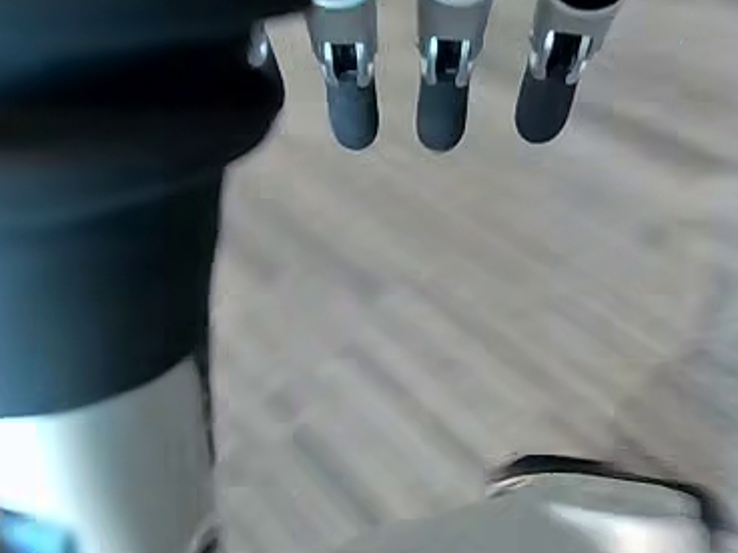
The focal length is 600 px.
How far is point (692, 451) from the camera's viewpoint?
20.32 inches

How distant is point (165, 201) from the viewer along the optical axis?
63mm

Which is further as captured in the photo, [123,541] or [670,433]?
[670,433]

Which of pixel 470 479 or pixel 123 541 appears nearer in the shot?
pixel 123 541

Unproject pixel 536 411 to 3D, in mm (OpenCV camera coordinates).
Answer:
(166, 134, 586)

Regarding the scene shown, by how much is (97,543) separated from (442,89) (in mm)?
135

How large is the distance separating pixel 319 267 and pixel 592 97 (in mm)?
380

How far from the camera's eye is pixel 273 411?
2.356ft

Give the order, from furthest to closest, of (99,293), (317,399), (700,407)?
(317,399)
(700,407)
(99,293)

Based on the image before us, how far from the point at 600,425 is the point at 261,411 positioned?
0.385 meters

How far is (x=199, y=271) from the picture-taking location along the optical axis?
0.073 metres

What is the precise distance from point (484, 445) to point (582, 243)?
232 millimetres

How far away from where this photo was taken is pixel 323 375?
70.6cm

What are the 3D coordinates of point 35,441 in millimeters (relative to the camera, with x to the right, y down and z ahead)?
(-38, 19, 71)

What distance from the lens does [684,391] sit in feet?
1.752

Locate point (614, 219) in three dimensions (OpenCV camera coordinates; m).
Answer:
(0.255, -0.059, 0.614)

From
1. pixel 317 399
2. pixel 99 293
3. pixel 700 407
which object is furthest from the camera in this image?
pixel 317 399

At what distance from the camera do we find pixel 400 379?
66.2cm

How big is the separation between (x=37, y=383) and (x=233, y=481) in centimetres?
69.0

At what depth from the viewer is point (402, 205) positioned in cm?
74.5

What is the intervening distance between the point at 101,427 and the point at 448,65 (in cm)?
12.6

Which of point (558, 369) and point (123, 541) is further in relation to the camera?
point (558, 369)

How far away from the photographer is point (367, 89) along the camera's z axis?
0.535 feet
